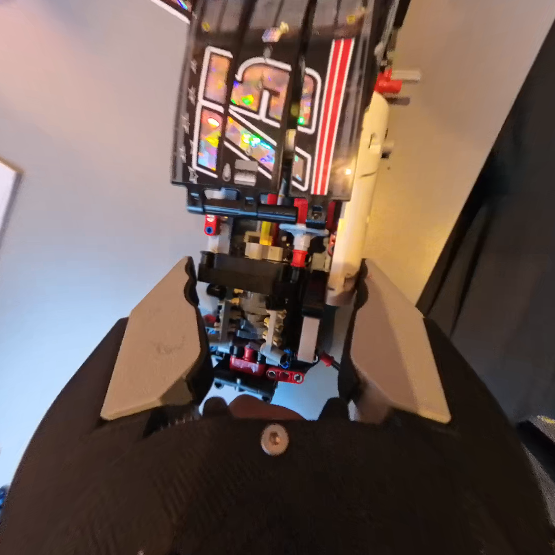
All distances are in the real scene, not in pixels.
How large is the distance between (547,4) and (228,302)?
234 millimetres

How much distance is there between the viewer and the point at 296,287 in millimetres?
116

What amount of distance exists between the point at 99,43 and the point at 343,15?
0.20 m

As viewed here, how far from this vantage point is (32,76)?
190mm

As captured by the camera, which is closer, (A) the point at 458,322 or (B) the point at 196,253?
(B) the point at 196,253

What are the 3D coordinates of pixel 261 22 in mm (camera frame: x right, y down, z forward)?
(-6, -101, 93)

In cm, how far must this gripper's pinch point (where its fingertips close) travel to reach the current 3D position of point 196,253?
6.6

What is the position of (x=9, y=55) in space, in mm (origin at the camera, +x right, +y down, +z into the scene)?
(-222, -184, 193)

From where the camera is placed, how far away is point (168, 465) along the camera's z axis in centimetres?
4.6

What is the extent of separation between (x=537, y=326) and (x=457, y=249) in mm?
97

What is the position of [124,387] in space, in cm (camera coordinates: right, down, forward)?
(-4.2, 3.0, 6.4)

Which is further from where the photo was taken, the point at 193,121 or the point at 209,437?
the point at 193,121

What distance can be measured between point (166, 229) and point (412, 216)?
0.17m

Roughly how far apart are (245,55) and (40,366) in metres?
0.29

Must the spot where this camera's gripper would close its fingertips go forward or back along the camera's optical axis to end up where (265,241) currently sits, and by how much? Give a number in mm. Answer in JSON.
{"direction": "back", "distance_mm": 33}

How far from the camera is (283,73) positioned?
89mm

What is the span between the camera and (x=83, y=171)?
7.44 inches

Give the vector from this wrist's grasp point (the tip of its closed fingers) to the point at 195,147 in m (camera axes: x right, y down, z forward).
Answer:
(-0.034, -0.039, -0.055)

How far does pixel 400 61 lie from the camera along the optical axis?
0.14 m

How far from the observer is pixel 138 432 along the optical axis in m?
0.05

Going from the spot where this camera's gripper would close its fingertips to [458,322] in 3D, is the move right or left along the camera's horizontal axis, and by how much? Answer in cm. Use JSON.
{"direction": "right", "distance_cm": 18.3}

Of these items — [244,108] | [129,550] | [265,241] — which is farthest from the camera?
[265,241]

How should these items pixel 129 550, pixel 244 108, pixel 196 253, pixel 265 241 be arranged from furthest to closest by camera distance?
pixel 196 253 → pixel 265 241 → pixel 244 108 → pixel 129 550

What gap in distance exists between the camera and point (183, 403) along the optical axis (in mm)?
67

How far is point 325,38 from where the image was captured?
8.7 centimetres

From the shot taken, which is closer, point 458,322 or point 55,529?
point 55,529

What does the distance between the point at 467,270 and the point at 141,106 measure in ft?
1.09
